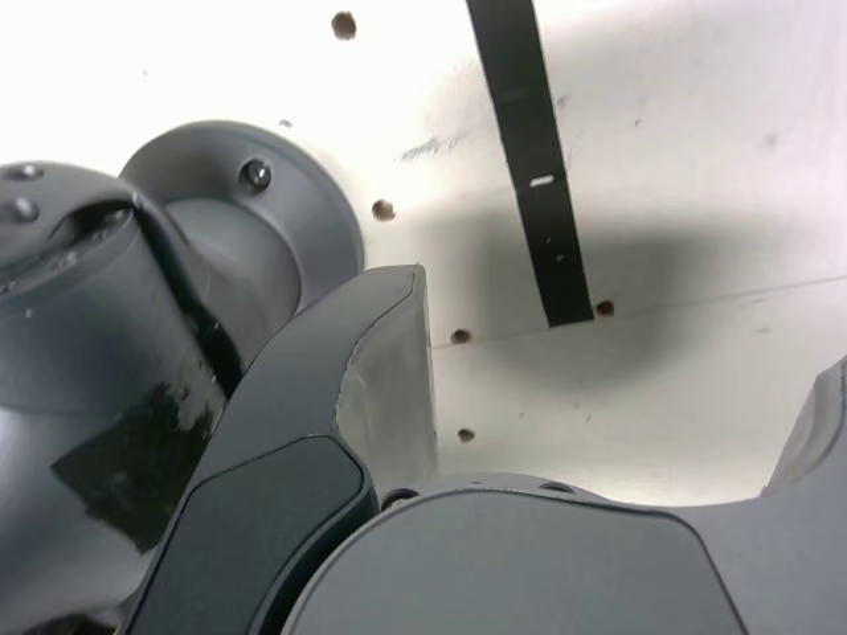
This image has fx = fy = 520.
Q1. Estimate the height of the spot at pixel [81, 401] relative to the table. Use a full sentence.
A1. Measured up from the table, the spot at pixel [81, 401] is at 121 mm.

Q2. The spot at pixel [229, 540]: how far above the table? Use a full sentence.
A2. Measured up from the table, the spot at pixel [229, 540] is at 160 mm.

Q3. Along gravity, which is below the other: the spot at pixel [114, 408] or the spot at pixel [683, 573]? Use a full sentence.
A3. The one that's lower is the spot at pixel [114, 408].

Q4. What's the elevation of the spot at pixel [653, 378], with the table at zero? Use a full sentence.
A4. The spot at pixel [653, 378] is 0 mm above the table.

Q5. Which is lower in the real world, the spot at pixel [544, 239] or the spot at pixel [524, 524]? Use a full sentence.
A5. Of the spot at pixel [544, 239] and the spot at pixel [524, 524], the spot at pixel [544, 239] is lower.

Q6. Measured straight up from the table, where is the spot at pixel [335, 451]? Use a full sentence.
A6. The spot at pixel [335, 451] is 146 mm above the table.

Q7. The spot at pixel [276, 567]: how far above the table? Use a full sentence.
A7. Measured up from the table, the spot at pixel [276, 567] is at 163 mm.

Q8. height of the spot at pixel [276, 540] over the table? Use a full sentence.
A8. The spot at pixel [276, 540] is 160 mm above the table.

